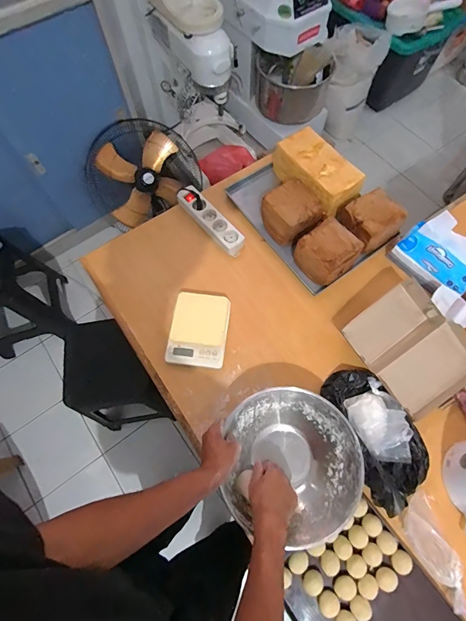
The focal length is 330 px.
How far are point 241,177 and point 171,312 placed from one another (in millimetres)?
442

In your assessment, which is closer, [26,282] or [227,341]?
[227,341]

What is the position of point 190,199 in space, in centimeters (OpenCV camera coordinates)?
(-11.2, -29.7, 87.9)

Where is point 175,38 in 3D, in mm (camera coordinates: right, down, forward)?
(-216, -1029, 1245)

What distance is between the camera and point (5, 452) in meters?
1.34

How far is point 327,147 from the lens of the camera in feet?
2.83

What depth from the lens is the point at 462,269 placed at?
737 mm

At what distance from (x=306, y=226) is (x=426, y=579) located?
2.438 feet

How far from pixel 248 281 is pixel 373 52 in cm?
154.6

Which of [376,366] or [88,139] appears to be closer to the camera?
[376,366]

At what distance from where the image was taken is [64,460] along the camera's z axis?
4.366 ft

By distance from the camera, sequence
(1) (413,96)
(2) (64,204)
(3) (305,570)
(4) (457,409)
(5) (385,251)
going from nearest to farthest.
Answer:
(3) (305,570), (4) (457,409), (5) (385,251), (2) (64,204), (1) (413,96)

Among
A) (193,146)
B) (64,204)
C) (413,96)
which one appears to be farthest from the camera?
(413,96)

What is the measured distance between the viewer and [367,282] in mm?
829

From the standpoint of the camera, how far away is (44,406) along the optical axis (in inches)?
55.47

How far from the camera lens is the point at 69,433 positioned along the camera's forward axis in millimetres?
1371

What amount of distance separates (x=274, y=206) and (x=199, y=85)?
90.0cm

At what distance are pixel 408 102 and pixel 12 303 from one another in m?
2.31

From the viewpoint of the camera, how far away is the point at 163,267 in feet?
2.73

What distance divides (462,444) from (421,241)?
0.45m

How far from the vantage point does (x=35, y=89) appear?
108.1 centimetres

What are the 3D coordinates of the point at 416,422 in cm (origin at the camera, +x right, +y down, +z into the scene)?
(38.4, 23.5, 69.3)

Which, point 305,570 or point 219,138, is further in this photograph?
point 219,138
